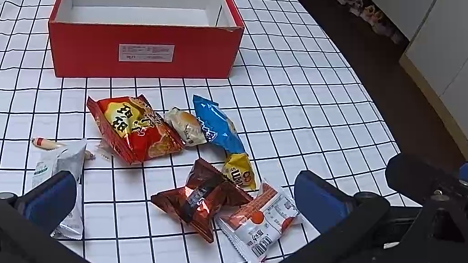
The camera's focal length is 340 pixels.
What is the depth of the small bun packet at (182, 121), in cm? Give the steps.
Actual size ≈ 6.5 cm
Edges: (172, 108), (201, 144)
Apparent size = √((201 - 172)² + (144 - 108)²) = 46 px
Distance = focal length × actual size / apparent size = 340 × 6.5 / 46 = 48.0 cm
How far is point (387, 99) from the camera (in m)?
1.79
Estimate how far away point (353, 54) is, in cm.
204.8
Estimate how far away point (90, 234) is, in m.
0.36
